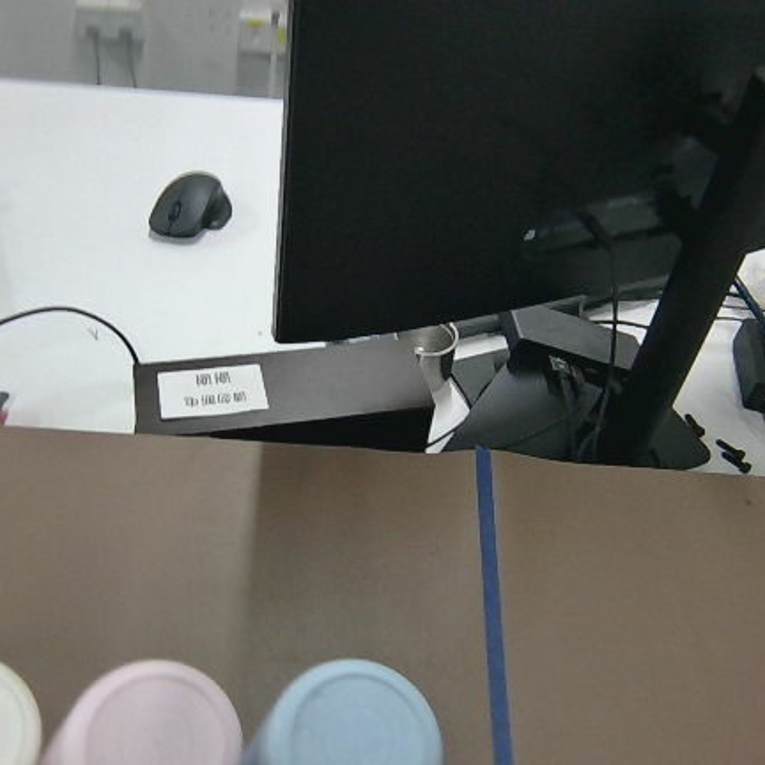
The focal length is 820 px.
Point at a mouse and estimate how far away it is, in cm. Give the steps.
Pixel: (195, 204)
Opposite edges: (149, 220), (224, 193)
Span in the image = √((224 − 149)² + (220 − 193)²) = 80 px
Real span ≈ 8.6 cm
Depth = focal length × real span / span in the image = 820 × 8.6 / 80 = 88.2 cm
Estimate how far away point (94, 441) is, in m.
0.539
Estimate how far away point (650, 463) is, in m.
0.660
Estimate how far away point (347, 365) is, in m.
0.657
